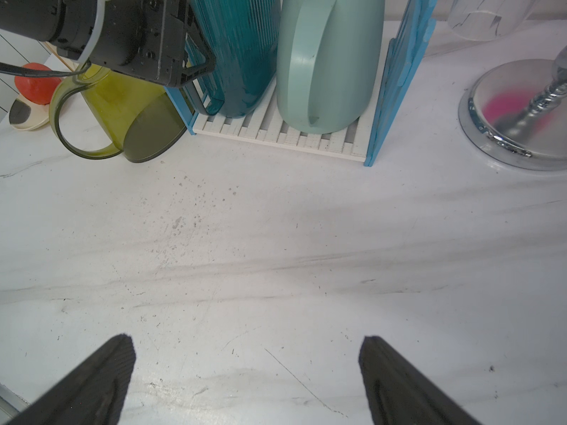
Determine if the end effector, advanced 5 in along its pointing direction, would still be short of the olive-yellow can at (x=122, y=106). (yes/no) yes
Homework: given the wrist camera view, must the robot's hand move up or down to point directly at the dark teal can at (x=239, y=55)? up
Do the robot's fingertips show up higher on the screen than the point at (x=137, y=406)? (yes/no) yes
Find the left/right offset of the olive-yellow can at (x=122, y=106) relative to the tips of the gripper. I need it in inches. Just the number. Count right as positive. -8
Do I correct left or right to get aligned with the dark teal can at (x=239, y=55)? left
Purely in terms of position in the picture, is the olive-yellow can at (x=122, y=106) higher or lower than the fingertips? higher
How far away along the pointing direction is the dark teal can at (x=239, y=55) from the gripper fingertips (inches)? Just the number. 12
